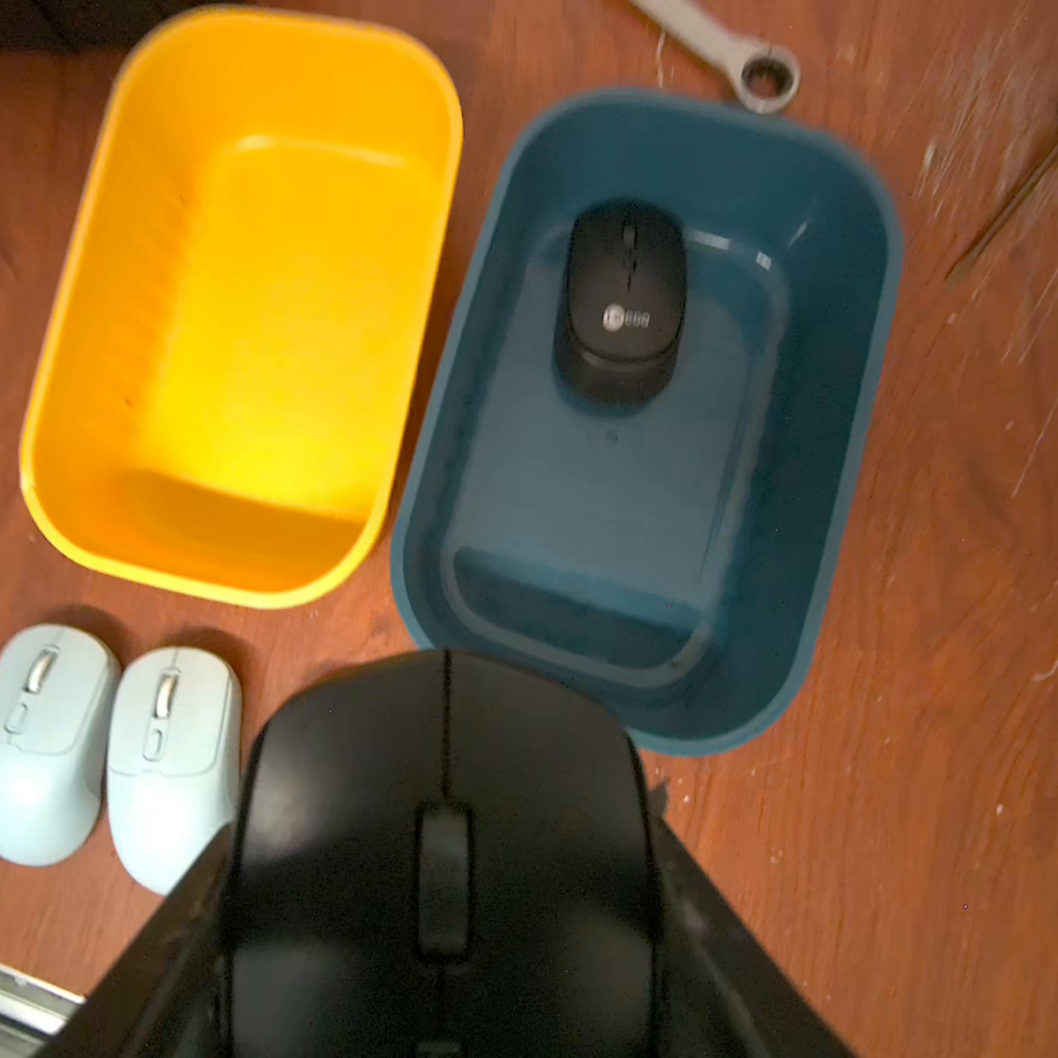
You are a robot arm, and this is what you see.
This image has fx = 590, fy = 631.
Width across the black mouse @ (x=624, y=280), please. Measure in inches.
2.2 in
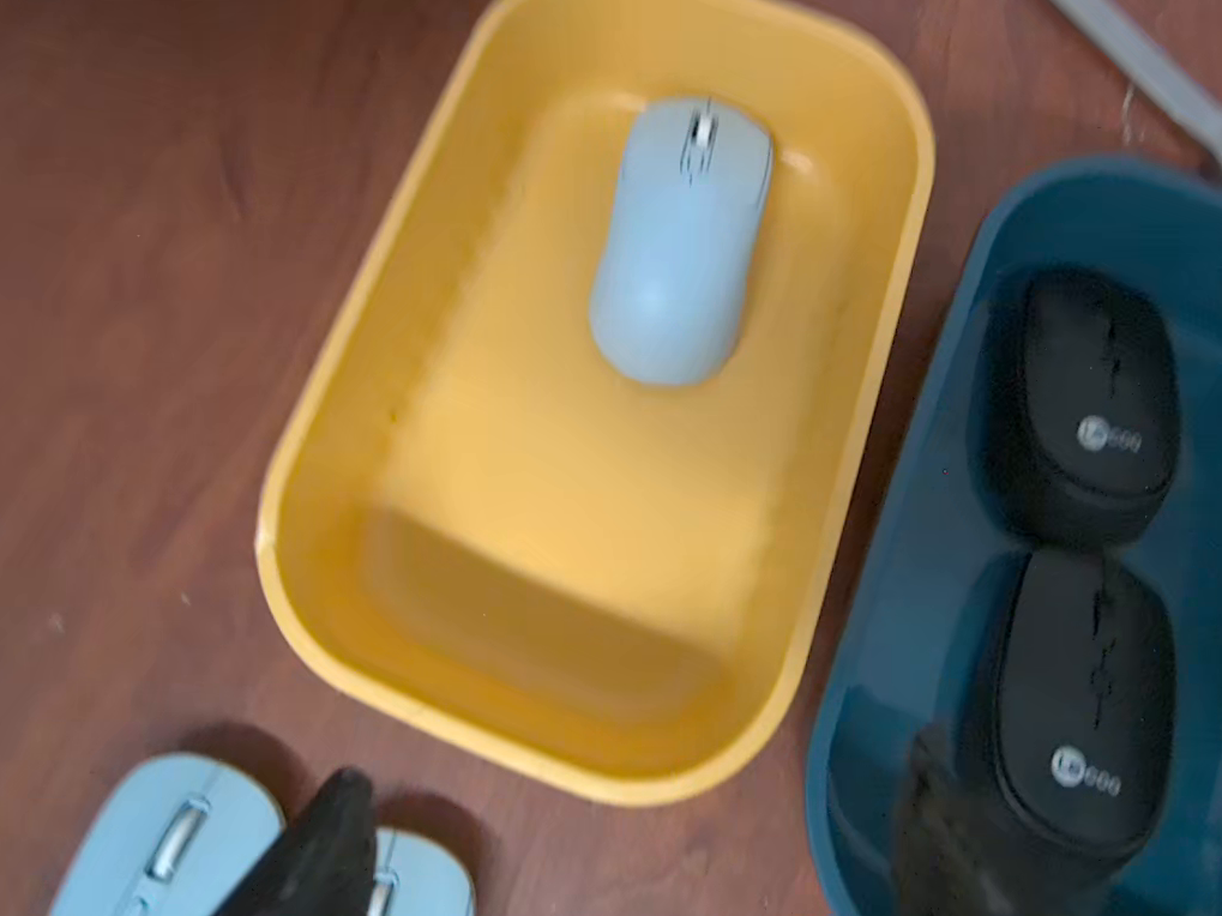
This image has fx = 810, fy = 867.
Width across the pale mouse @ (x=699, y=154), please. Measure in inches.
2.1 in
